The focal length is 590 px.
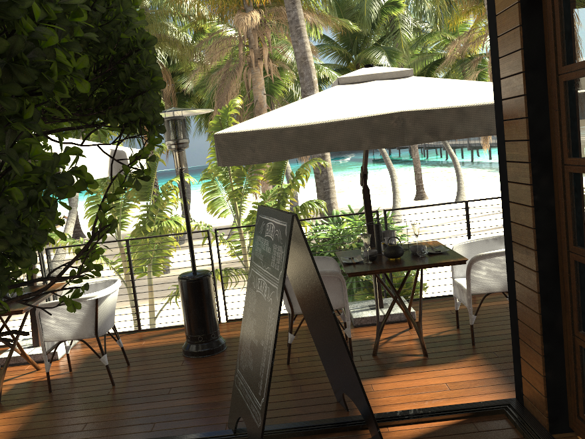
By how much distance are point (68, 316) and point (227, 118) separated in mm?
8085

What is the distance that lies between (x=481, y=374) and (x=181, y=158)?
9.73 feet

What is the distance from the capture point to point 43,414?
4333 millimetres

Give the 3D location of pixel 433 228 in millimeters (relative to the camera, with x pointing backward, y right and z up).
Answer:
(-23660, 5651, -357)

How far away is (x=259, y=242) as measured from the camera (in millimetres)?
3596

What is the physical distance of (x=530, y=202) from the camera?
3153mm

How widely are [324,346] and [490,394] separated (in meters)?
1.17

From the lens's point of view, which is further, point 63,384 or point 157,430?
point 63,384

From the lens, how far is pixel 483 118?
3.69 m

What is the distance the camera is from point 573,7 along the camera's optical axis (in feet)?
9.06

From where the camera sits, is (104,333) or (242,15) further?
(242,15)

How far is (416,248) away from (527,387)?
1553 millimetres

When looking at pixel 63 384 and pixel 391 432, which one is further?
pixel 63 384

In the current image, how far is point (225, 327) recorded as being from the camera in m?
6.00

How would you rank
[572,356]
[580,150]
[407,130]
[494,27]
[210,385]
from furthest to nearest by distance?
1. [210,385]
2. [407,130]
3. [494,27]
4. [572,356]
5. [580,150]

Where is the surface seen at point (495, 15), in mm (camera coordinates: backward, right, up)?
(-3321, 1144, 1148)

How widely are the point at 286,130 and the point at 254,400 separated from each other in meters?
1.62

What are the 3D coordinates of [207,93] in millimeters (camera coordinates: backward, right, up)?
(-30265, -4404, 6496)

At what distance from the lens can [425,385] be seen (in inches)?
162

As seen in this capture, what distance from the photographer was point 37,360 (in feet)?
18.1

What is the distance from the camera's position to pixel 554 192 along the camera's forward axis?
3131 mm

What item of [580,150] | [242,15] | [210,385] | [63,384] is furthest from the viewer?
[242,15]

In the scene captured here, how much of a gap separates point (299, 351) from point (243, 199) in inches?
301
